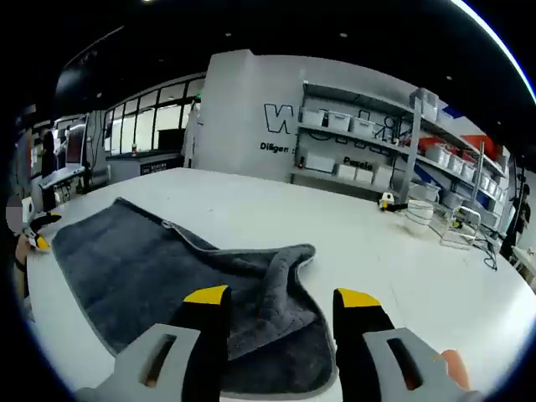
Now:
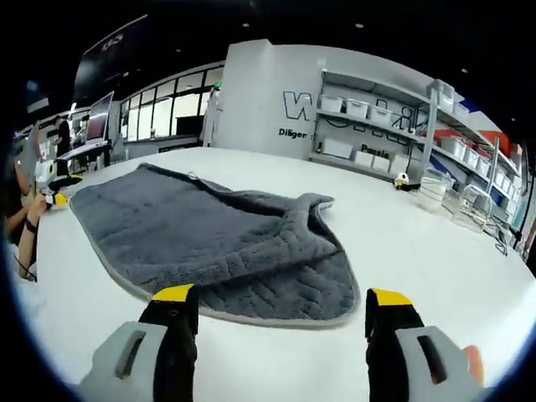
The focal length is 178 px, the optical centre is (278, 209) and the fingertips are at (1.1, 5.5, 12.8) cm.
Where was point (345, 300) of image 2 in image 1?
[323, 373]
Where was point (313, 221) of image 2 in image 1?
[293, 286]
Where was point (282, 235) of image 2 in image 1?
[262, 314]
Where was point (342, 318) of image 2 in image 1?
[320, 390]
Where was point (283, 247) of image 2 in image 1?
[264, 330]
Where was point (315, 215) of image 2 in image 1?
[294, 279]
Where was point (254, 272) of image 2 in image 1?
[240, 356]
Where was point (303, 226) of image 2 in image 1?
[283, 295]
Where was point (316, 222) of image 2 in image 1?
[295, 286]
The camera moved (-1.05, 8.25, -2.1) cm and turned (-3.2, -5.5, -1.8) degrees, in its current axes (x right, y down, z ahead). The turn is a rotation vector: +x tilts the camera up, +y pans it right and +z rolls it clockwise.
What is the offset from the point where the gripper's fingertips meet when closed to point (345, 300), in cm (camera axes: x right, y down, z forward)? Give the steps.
Same point in image 1: (323, 373)
Lens distortion: too large to triangulate
Estimated depth ~ 15.4 cm
Right of the camera ~ 6.7 cm
Down from the camera ~ 9.2 cm
From the fingertips = (right, down, depth) - fingertips = (6.7, 9.2, 15.4) - (1.1, 5.5, 12.8) = (5.6, 3.7, 2.6) cm
Would closing now pinch that exact spot? no
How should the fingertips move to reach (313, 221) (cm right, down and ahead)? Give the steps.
Same point in image 1: (293, 286)
Lens distortion: too large to triangulate
Estimated depth ~ 27.5 cm
Right of the camera = (x - centre x) * depth / focal length = (313 - 278) * 27.5 / 178 = 5.4 cm
Down from the camera = (y - centre y) * depth / focal length = (221 - 209) * 27.5 / 178 = 1.9 cm
From the fingertips = (right, down, depth) - fingertips = (5.4, 1.9, 27.5) - (1.1, 5.5, 12.8) = (4.3, -3.6, 14.7) cm
Would closing now pinch that exact spot? no
